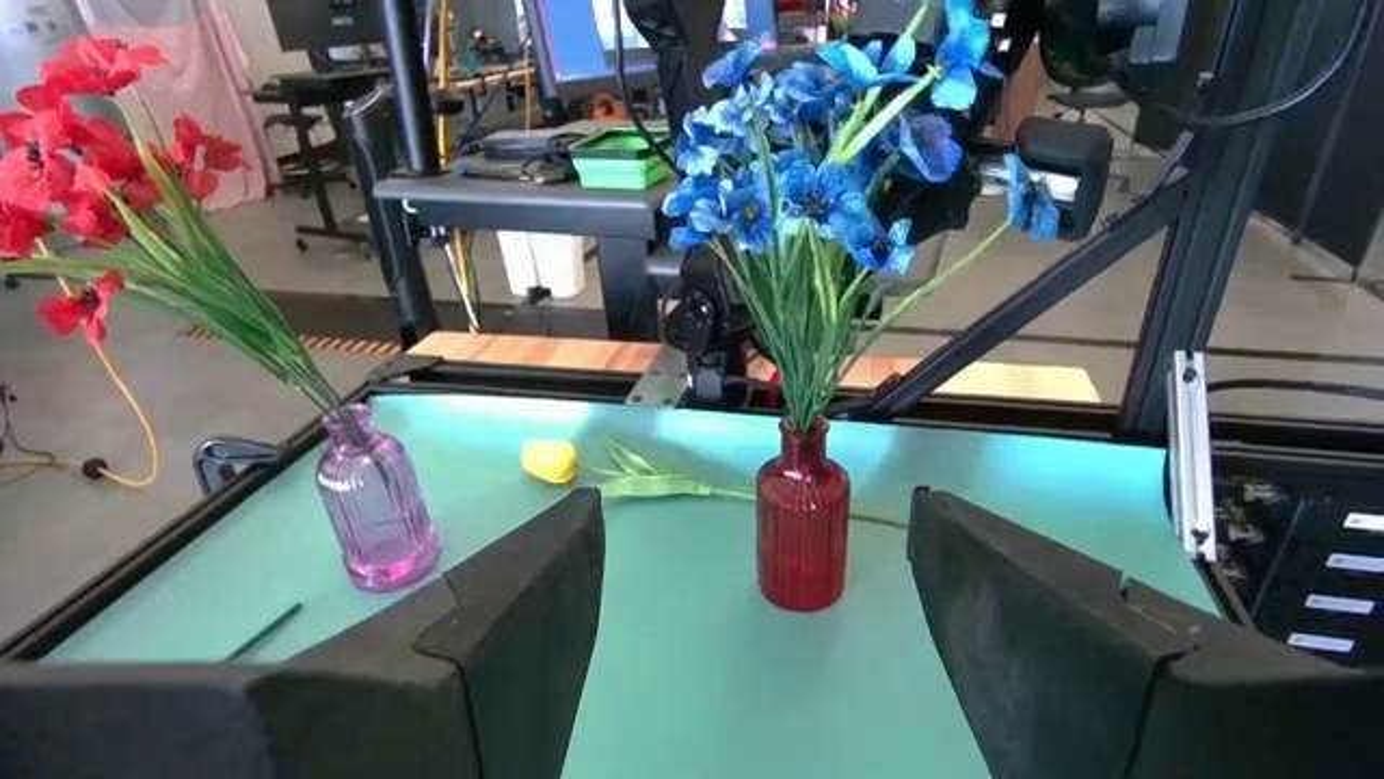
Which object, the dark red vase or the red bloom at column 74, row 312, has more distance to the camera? the dark red vase
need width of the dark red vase 54 millimeters
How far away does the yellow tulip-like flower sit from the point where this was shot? 580 millimeters
